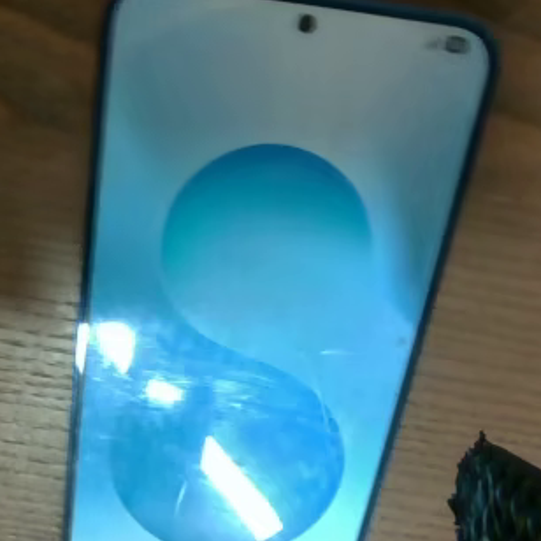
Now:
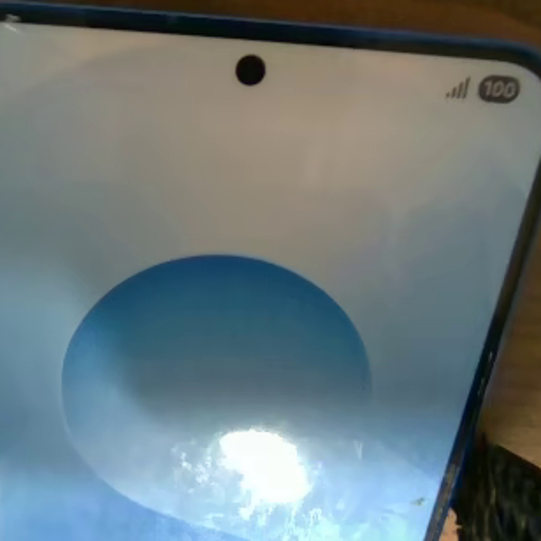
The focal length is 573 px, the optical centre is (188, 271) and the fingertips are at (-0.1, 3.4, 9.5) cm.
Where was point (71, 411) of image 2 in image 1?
[164, 256]
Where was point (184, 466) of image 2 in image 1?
[235, 305]
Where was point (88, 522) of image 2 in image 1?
[161, 350]
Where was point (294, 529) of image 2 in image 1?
[312, 364]
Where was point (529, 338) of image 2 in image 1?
[479, 230]
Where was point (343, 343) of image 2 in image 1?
[351, 210]
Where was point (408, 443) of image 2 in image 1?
[393, 293]
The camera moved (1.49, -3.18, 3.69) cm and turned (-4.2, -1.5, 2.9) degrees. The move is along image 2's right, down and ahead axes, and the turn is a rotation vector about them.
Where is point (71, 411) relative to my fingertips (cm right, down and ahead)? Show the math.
In image 1: (164, 256)
Lens distortion: small
Corrected for the turn = (164, 256) rotated by (4.2, 1.5, -2.9) degrees = (177, 215)
Disparity in y = 215 - 411 = -196 px
Pixels from centre = 215 - 271 = -56 px
Depth = (focal length * move down - pixels from centre * move ahead) / disparity = (573 * (-3.18) - (-56) * 3.69) / (-196) = (-1822.14 - (-206.64)) / (-196) = -1615.5 / (-196) = 8.2 cm
Right of the camera = (x - centre x) * depth / focal length = (71 - 188) * 8.2 / 573 = -1.7 cm
Down from the camera = (y - centre y) * depth / focal length = (411 - 271) * 8.2 / 573 = 2.0 cm
From the fingertips = (right, down, depth) - fingertips = (-1.7, 2.0, 8.2) - (-0.1, 3.4, 9.5) = (-1.6, -1.4, -1.3) cm
Would closing now pinch that exact spot? maybe
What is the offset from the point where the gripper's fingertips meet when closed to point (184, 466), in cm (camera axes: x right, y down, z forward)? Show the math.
In image 1: (235, 305)
Lens distortion: small
Corrected for the turn = (235, 305) rotated by (4.2, 1.5, -2.9) degrees = (251, 260)
Disparity in y = 260 - 466 = -206 px
Pixels from centre = 260 - 271 = -11 px
Depth = (focal length * move down - pixels from centre * move ahead) / disparity = (573 * (-3.18) - (-11) * 3.69) / (-206) = (-1822.14 - (-40.59)) / (-206) = -1781.55 / (-206) = 8.6 cm
Right of the camera = (x - centre x) * depth / focal length = (184 - 188) * 8.6 / 573 = -0.1 cm
Down from the camera = (y - centre y) * depth / focal length = (466 - 271) * 8.6 / 573 = 2.9 cm
From the fingertips = (right, down, depth) - fingertips = (-0.1, 2.9, 8.6) - (-0.1, 3.4, 9.5) = (0.0, -0.5, -0.9) cm
Would closing now pinch that exact spot? yes
